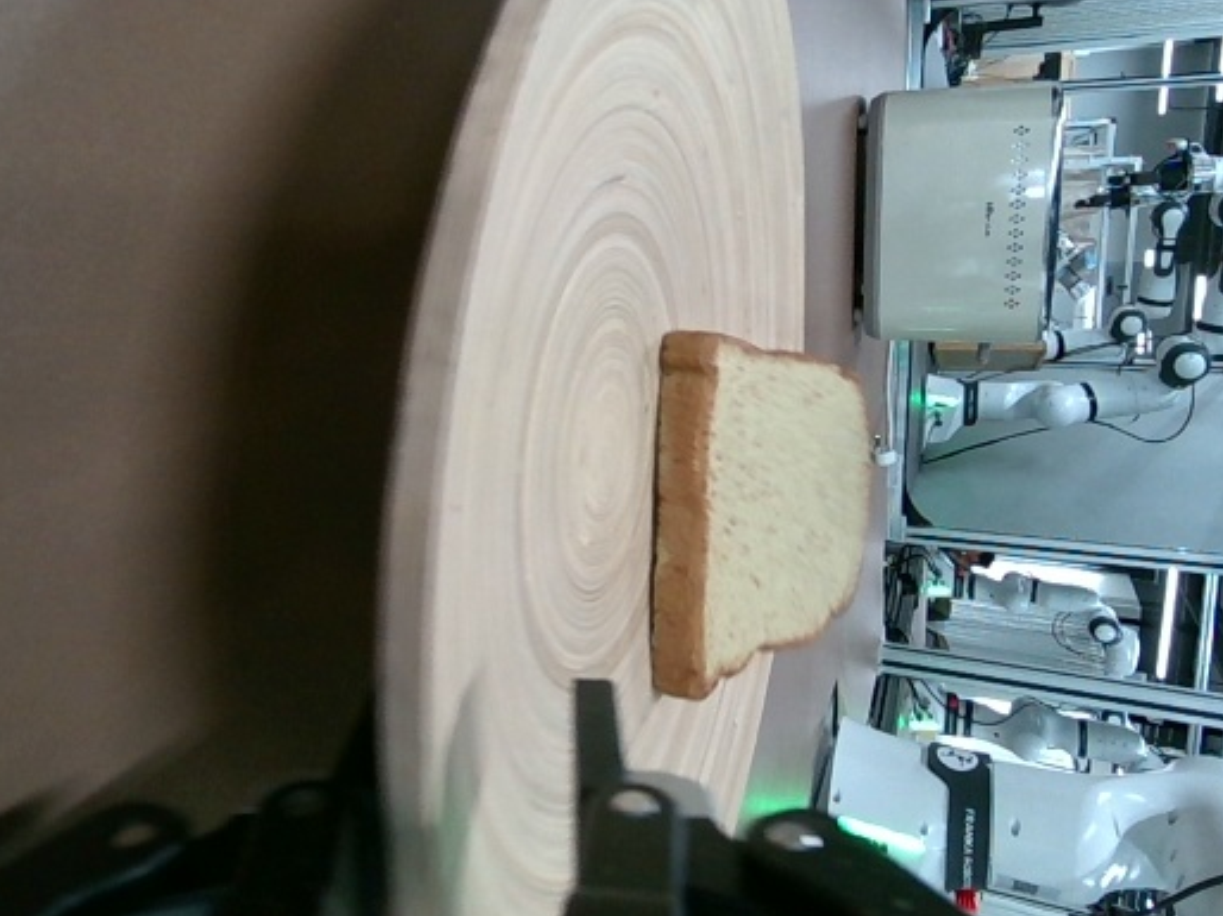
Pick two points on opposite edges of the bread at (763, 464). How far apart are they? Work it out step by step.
Real size: about 10.3 cm
Edge pixels: (756, 653), (768, 353)
Size in pixels = sqrt((768 - 756)^2 + (653 - 353)^2) = 300 px
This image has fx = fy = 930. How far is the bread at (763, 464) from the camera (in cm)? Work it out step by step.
Distance = focal length * real size / size in pixels = 930 * 10.3 / 300 = 31.9 cm
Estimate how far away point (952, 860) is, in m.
0.813
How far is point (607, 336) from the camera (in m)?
0.249
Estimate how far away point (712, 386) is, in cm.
28.1
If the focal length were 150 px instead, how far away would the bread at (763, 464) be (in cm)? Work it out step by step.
Distance = focal length * real size / size in pixels = 150 * 10.3 / 300 = 5.2 cm
